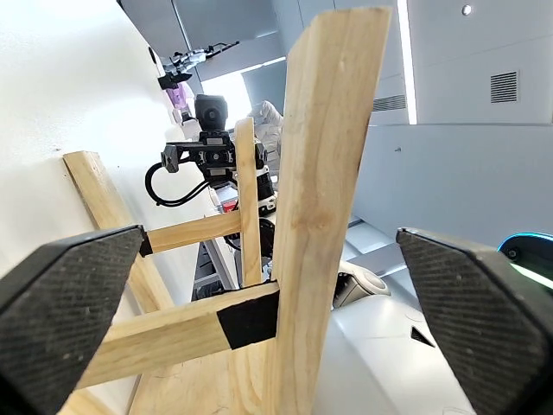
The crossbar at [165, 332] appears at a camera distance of 97 mm.
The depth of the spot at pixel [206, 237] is 302 mm.
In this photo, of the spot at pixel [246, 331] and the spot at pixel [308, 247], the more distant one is the spot at pixel [246, 331].
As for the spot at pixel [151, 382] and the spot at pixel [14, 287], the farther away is the spot at pixel [151, 382].
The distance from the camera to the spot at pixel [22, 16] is 266 mm.
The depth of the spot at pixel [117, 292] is 79 mm.
